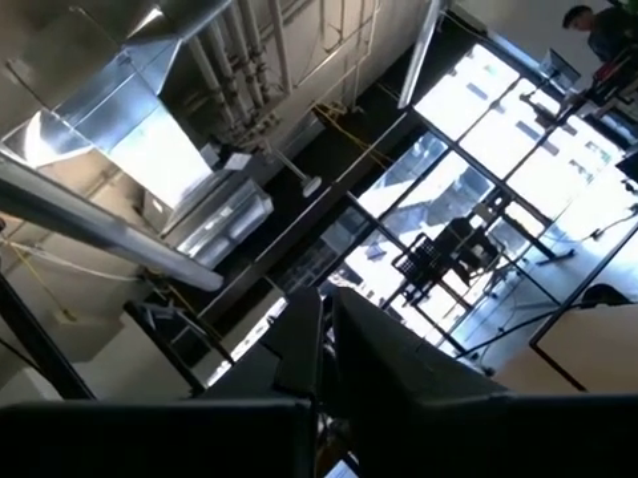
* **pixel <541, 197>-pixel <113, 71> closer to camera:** Pixel <113, 71>
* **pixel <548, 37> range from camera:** 3.83m
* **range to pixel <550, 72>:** 3.98m
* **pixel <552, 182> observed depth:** 4.03m
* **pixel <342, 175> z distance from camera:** 4.39m
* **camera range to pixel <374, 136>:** 4.45m
